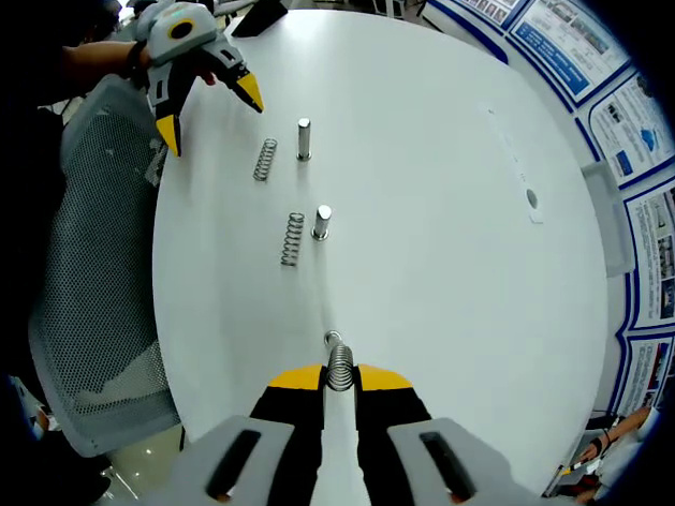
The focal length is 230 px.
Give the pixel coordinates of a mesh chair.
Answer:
(94, 252)

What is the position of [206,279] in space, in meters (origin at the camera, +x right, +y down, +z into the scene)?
(-0.134, 0.026, 0.204)

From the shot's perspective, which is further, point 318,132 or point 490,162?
point 490,162

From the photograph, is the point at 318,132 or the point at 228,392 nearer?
the point at 228,392

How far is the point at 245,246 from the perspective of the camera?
21.6cm

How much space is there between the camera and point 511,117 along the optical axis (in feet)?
1.158

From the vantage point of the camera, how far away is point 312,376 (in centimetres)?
8.9

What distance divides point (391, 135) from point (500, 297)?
265 millimetres

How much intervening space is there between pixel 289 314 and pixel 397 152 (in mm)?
232

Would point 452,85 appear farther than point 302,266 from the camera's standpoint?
Yes

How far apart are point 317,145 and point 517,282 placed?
0.338 metres

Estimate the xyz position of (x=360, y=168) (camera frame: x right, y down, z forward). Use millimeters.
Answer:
(26, -98, 251)

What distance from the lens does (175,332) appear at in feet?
0.612

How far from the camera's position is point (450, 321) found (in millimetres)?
229

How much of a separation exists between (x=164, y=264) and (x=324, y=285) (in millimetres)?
183

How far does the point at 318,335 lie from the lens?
208mm

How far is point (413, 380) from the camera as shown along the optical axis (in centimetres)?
21.1

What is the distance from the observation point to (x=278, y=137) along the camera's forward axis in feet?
0.810
